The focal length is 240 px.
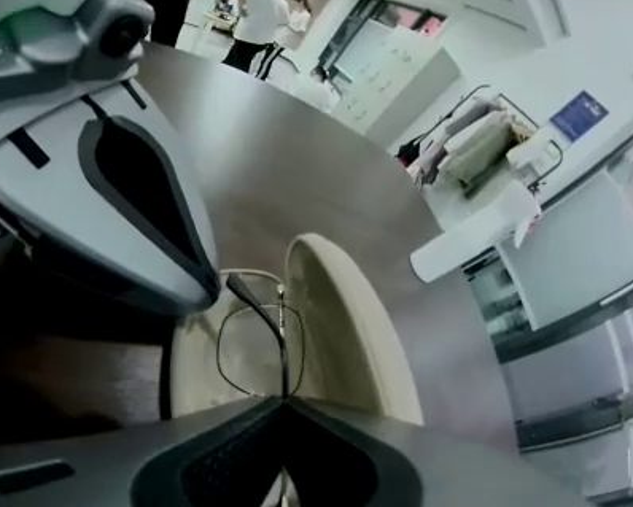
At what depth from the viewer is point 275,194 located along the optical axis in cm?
27.2

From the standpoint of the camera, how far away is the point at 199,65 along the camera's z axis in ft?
1.202

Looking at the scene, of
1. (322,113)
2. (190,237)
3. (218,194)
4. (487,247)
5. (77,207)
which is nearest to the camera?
(77,207)

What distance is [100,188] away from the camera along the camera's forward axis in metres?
0.061

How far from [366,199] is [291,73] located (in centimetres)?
589.0

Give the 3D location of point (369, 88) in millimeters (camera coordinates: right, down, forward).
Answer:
(709, -2084, 2782)

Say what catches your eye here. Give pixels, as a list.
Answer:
- temple (244, 293)

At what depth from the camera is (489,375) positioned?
1.232 feet

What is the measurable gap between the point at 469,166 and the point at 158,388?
2.236m

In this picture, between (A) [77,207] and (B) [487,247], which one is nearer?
(A) [77,207]

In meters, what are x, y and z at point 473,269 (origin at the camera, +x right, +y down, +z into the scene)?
(1.629, 0.132, 2.322)

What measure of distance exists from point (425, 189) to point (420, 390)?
8.224 feet

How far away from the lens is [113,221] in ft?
0.209

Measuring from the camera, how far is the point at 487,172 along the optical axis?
6.002 ft

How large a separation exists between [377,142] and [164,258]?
10.613 feet

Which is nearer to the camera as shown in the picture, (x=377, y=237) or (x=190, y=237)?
(x=190, y=237)

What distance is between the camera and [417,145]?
2.287 metres

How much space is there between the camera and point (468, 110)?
173.2cm
